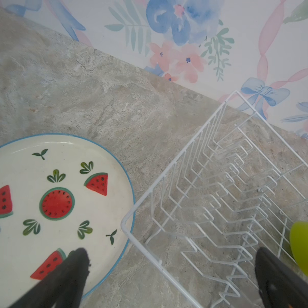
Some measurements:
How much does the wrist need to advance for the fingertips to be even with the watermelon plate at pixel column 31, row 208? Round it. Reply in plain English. I'd say 11 cm.
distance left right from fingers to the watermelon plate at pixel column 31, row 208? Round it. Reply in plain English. Just about 18 cm left.
